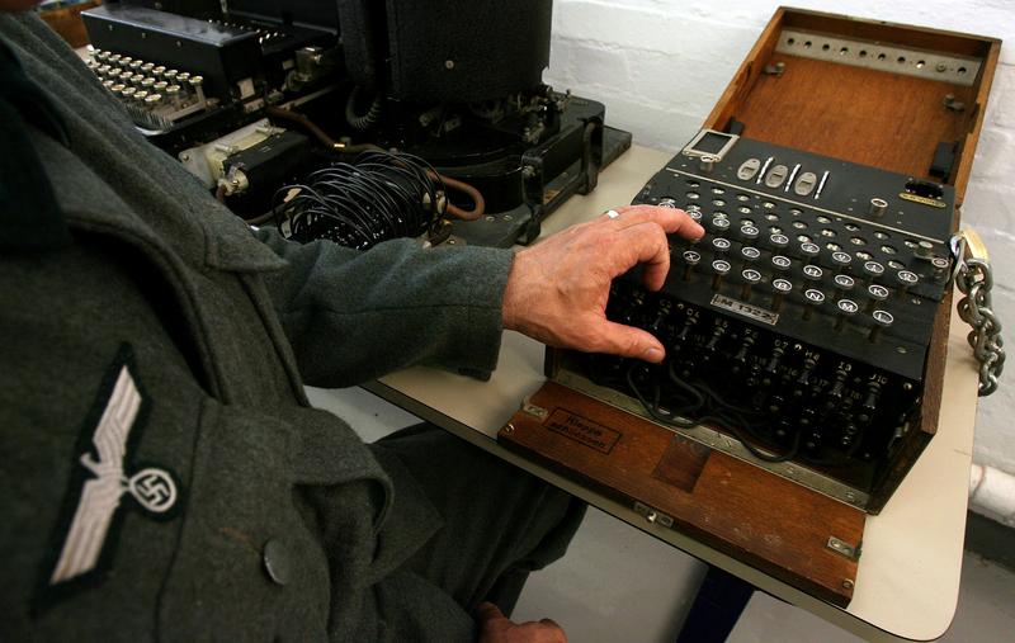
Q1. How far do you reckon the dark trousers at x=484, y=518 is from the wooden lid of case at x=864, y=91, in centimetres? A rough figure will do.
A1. 66 centimetres

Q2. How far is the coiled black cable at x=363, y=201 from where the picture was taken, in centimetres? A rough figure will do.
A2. 81 centimetres

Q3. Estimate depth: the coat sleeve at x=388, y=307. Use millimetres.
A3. 698 millimetres

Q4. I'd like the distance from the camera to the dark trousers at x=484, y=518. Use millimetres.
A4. 823 millimetres

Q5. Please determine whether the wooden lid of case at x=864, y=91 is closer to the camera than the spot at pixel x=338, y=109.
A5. Yep

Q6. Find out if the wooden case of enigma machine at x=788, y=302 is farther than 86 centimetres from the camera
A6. Nope

